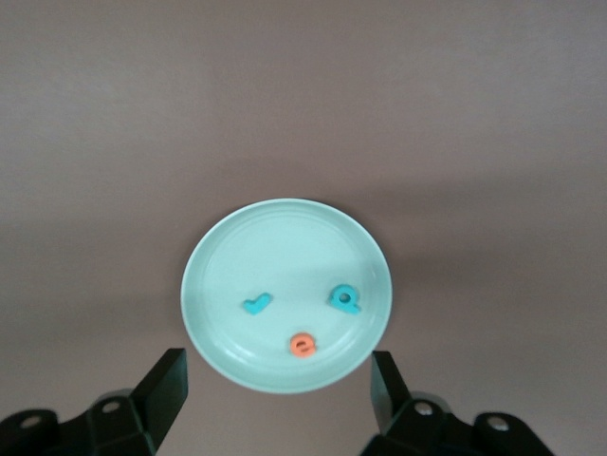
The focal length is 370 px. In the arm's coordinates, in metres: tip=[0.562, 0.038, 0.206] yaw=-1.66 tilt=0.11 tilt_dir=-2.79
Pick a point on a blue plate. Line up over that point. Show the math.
Blue plate: at (285, 270)
Going straight down, the gripper lands at: (282, 248)
Gap right in the image ≈ 0.002 m
Gap up in the image ≈ -0.023 m
Image right, in the arm's axes = (cos(yaw), sin(yaw)) = (cos(-1.66), sin(-1.66)) = (-0.089, -0.996)
Image up, in the arm's axes = (-sin(yaw), cos(yaw)) = (0.996, -0.089)
Move = gap right × image right + gap up × image up = 0.002 × (-0.089, -0.996) + (-0.023) × (0.996, -0.089) = (-0.023, 0.000) m
New position = tip + move = (0.562, 0.038) + (-0.023, 0.000) = (0.539, 0.038) m
Length of the move = √((-0.023)² + 0.000²) = 0.023 m
Lined up already (within 0.02 m)? 0.023 ≥ 0.02, so no
